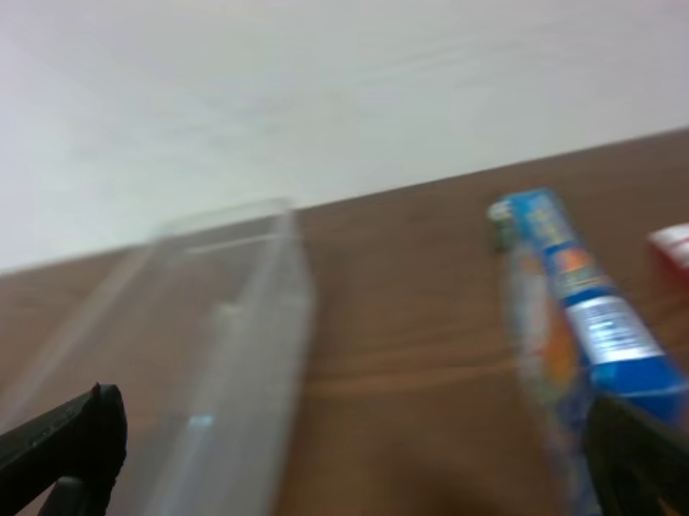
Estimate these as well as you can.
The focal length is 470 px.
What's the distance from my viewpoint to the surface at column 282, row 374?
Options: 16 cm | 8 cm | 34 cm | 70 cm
34 cm
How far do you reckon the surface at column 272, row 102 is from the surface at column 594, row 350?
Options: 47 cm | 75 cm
47 cm
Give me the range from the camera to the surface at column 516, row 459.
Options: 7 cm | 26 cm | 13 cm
26 cm
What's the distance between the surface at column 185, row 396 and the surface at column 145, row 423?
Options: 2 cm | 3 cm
3 cm
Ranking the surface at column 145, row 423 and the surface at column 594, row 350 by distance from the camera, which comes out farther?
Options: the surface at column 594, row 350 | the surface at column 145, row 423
the surface at column 145, row 423
